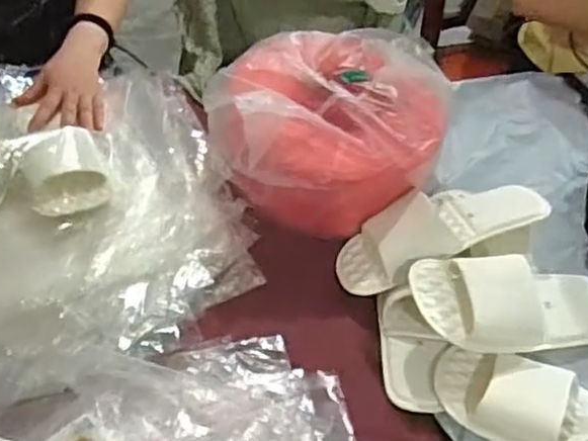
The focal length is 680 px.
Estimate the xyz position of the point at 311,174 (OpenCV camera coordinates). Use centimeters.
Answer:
(2.0, -5.4, 79.7)

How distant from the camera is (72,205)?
0.811 metres

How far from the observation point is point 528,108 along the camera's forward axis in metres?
1.013

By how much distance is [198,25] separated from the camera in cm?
125.8

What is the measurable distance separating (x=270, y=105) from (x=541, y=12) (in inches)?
21.03

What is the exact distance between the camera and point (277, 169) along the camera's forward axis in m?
0.788

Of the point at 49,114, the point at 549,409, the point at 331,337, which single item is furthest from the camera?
the point at 49,114

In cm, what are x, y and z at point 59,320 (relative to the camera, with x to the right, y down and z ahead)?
(-24.9, 10.6, 73.3)

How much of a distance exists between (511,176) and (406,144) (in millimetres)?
209

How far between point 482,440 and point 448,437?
0.129 feet

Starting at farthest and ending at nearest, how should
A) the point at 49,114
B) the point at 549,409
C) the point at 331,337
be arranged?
the point at 49,114 > the point at 331,337 > the point at 549,409

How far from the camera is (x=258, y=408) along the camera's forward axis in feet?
2.224

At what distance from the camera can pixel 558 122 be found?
996 mm

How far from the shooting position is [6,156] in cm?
80.5

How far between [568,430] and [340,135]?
0.410 meters

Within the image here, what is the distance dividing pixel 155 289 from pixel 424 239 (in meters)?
0.310

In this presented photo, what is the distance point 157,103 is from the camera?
937 mm

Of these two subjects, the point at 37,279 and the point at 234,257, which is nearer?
the point at 37,279

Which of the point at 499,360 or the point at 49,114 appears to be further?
the point at 49,114

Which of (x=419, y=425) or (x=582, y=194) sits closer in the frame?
(x=419, y=425)

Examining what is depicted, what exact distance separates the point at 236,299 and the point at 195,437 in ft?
0.631

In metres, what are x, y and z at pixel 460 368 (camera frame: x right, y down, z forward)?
(0.185, 0.164, 0.751)

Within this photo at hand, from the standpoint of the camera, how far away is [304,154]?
2.610ft
